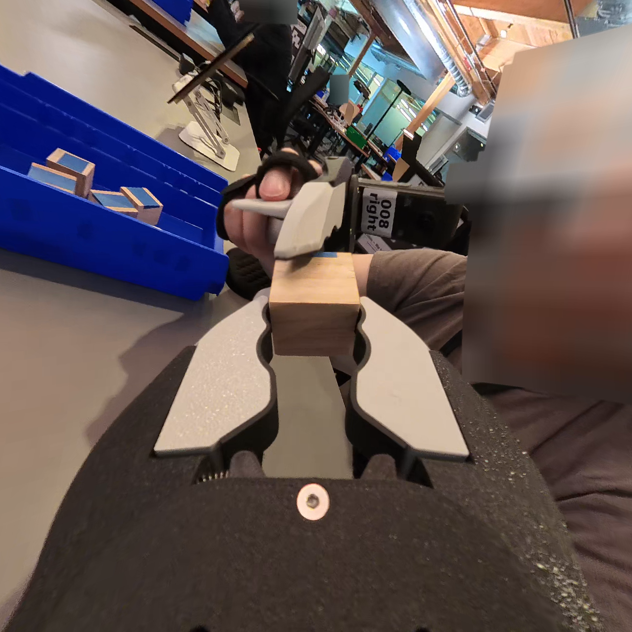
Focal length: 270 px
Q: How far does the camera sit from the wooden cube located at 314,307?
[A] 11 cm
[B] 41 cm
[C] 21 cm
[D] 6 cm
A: A
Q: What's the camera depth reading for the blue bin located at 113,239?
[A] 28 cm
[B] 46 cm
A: A
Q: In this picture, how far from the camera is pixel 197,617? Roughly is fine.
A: 4 cm.
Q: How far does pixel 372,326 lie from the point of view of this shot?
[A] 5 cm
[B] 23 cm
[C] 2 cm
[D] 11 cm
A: D
